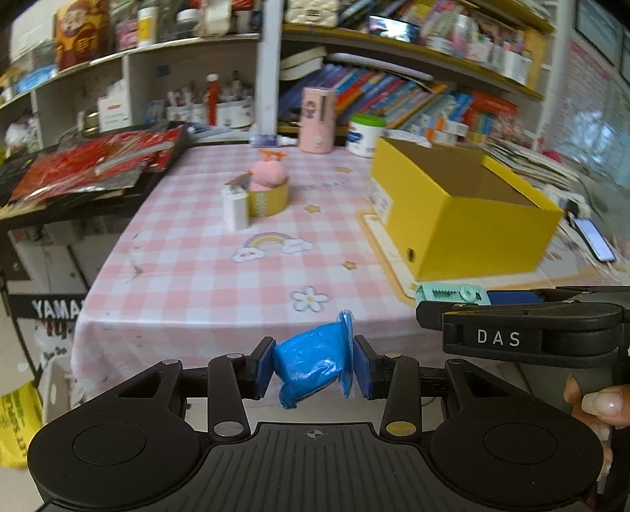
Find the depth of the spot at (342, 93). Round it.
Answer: around 74 cm
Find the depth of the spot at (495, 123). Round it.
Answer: around 81 cm
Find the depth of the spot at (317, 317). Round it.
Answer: around 30 cm
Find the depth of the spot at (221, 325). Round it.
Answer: around 28 cm
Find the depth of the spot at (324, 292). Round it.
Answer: around 33 cm
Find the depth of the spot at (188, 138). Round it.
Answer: around 69 cm
